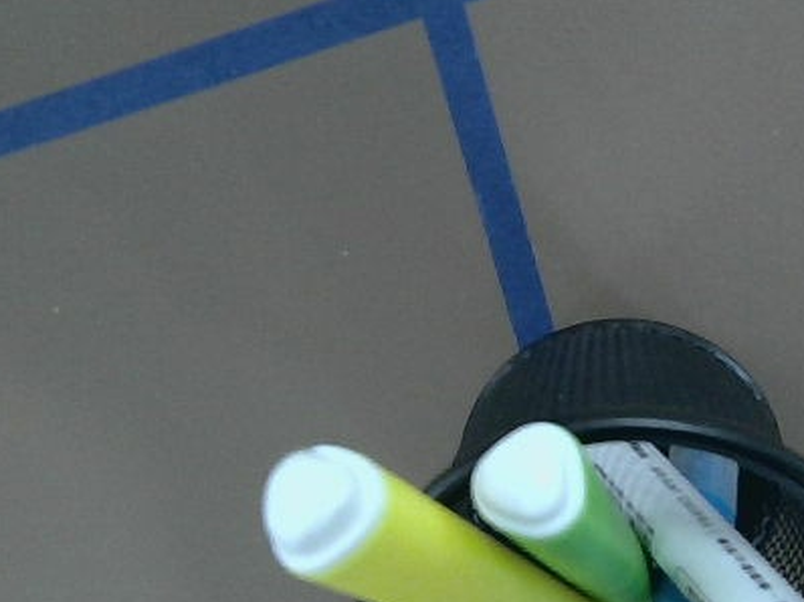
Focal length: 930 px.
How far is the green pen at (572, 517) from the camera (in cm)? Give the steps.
Real span ≈ 1.4 cm
Opposite edges: (539, 562), (601, 480)
Span in pixels = √((601 - 539)² + (562 - 480)²) = 103 px
Depth = focal length × real span / span in pixels = 930 × 1.4 / 103 = 12.6 cm
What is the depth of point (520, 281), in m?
0.227
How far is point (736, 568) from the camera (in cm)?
14.6
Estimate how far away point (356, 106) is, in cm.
21.8
